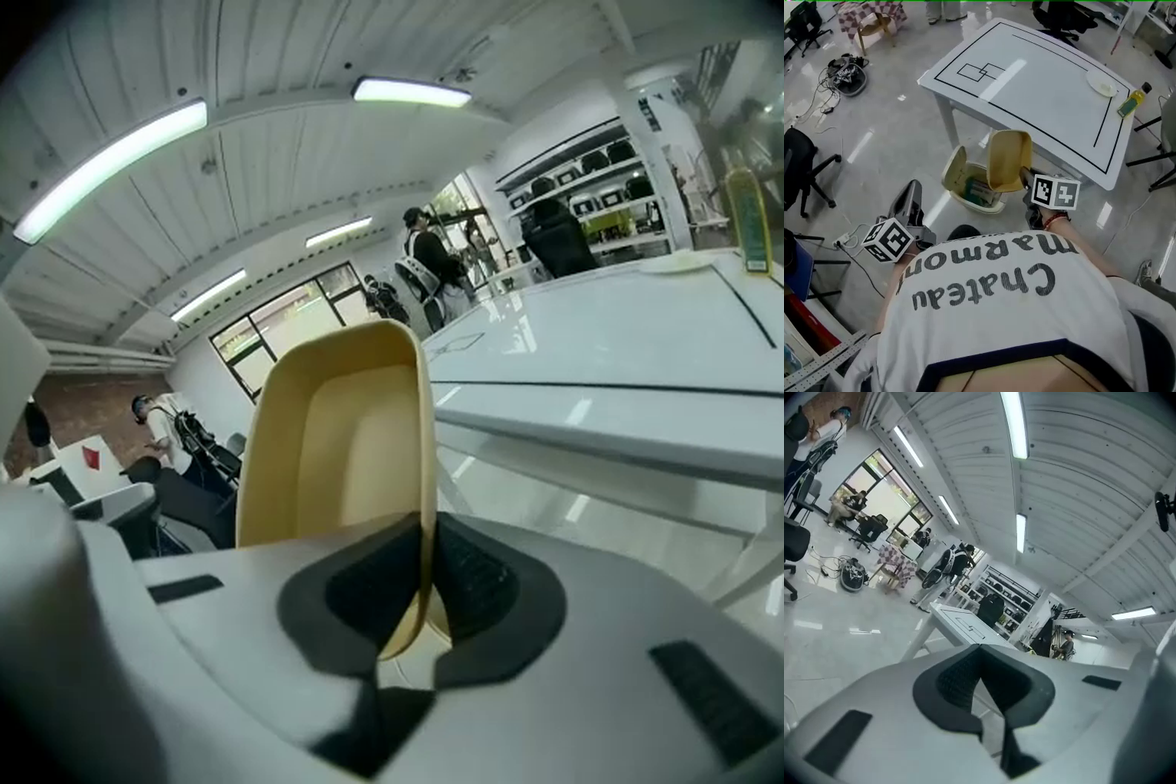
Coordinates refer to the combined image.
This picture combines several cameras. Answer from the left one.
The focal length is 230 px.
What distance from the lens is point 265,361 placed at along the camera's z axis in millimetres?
4796

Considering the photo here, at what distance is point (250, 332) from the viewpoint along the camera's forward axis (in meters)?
4.58

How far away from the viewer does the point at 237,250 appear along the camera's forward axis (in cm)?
259.5

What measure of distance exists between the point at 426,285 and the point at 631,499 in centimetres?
201.8

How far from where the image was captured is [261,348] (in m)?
4.72

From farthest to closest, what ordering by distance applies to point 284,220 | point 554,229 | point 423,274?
point 284,220, point 423,274, point 554,229

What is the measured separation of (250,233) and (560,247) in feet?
11.74

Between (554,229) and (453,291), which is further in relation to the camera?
(453,291)

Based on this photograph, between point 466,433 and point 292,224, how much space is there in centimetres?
379.3

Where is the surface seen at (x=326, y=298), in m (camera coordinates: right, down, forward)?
(-1.571, -2.211, 5.272)

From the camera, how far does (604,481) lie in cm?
24.1

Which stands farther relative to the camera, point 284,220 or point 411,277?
point 284,220

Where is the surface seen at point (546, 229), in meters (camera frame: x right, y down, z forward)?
(0.868, -0.979, 1.013)

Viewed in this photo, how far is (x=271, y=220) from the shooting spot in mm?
2699

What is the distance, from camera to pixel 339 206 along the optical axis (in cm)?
311.1

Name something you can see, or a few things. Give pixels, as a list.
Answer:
- bottle [746, 207]

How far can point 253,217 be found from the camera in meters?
2.39

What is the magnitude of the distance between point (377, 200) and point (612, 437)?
4.61m
